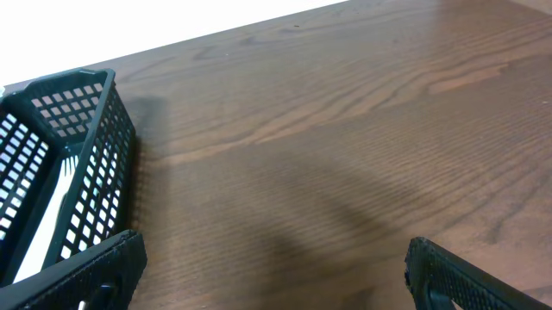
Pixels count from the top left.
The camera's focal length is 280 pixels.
What depth would a depth sensor at the camera report for point (335, 109)? Use centimeters. About 34.9 cm.
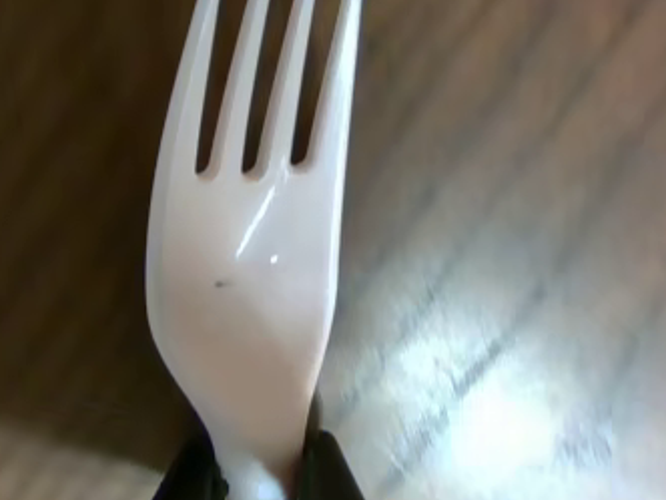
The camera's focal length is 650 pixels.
What depth would a depth sensor at the camera report for point (207, 366)? Use centimeters. About 8.5 cm.
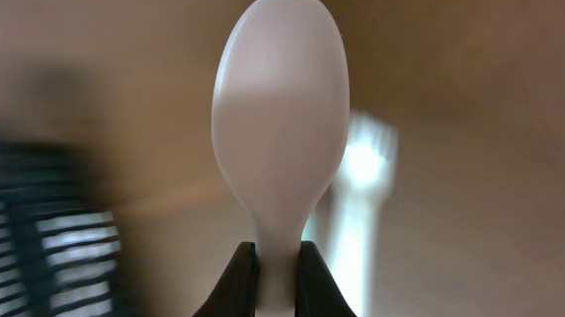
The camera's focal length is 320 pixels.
What depth would a depth sensor at the camera report for point (559, 256)? Use centimeters. About 21.2 cm.
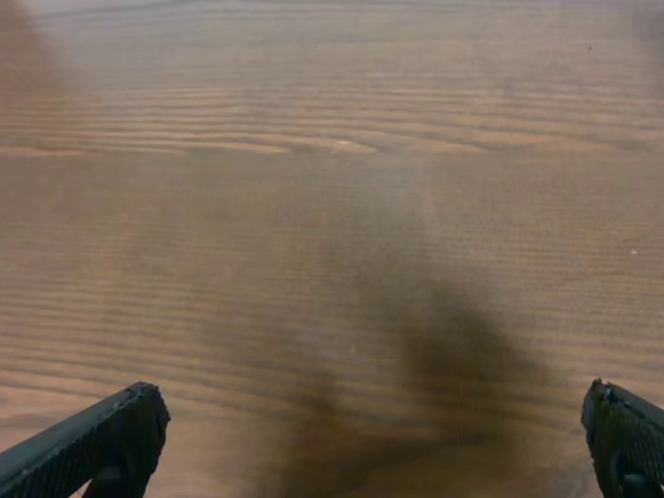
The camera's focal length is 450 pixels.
What depth would a depth sensor at the camera report for point (450, 220)? Use centimeters. About 26.2 cm.
